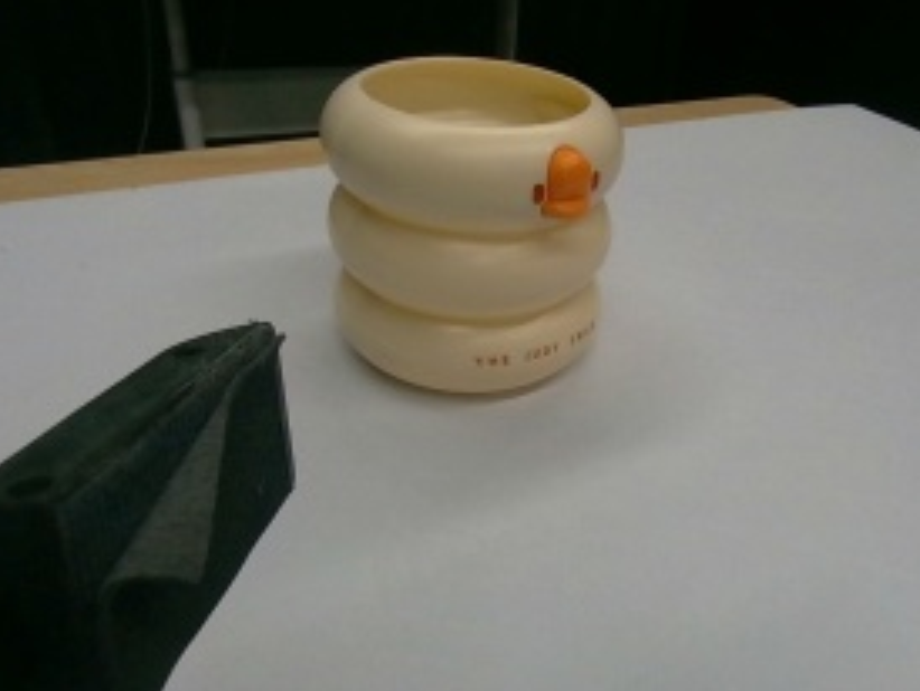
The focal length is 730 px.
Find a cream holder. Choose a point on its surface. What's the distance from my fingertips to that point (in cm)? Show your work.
Where the fingertips would meet: at (637, 357), depth ~ 11.2 cm
Cream holder: at (475, 149), depth ~ 21.3 cm
Ahead = object depth - fingertip depth = 21.3 - 11.2 = 10.1 cm
Right of the fingertips ~ -3.8 cm
Down from the fingertips ~ -5.5 cm
Distance = sqrt(ahead**2 + right**2 + down**2) = sqrt(10.1**2 + (-3.8)**2 + (-5.5)**2) = 12.1 cm
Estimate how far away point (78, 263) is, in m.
0.31
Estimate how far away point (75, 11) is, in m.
1.39
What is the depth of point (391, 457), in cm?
23.2
